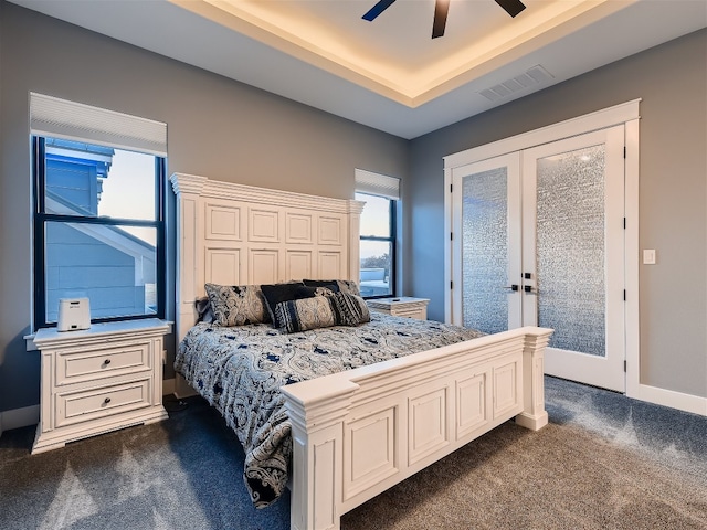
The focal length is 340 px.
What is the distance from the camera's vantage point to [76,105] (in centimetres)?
261

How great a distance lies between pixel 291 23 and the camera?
116 inches

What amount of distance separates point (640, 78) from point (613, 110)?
0.28 m

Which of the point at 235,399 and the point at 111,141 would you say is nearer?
the point at 235,399

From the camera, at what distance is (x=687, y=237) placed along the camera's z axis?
2688mm

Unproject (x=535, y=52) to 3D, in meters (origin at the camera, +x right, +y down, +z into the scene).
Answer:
(1.53, -1.79, 2.89)

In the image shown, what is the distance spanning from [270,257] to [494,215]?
8.32 feet

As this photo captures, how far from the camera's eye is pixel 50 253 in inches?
103

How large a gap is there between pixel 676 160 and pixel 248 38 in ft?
11.6

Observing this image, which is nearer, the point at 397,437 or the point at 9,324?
the point at 397,437

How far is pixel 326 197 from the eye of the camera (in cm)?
397

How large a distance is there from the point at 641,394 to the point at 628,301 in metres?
0.77

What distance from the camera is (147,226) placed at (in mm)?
2998

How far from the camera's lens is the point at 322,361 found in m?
1.76

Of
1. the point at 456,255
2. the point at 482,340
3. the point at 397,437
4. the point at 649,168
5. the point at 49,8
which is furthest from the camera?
the point at 456,255

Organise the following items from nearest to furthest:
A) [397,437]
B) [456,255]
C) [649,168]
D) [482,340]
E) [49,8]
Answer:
1. [397,437]
2. [482,340]
3. [49,8]
4. [649,168]
5. [456,255]

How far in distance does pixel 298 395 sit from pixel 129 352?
73.7 inches

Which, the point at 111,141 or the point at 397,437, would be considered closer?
the point at 397,437

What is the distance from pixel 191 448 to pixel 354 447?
1248 mm

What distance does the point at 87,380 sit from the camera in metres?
2.27

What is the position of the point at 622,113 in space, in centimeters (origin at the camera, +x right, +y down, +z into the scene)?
(234, -132, 299)

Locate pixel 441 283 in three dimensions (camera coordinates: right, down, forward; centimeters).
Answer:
(115, 24, 450)

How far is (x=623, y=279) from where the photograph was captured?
300cm
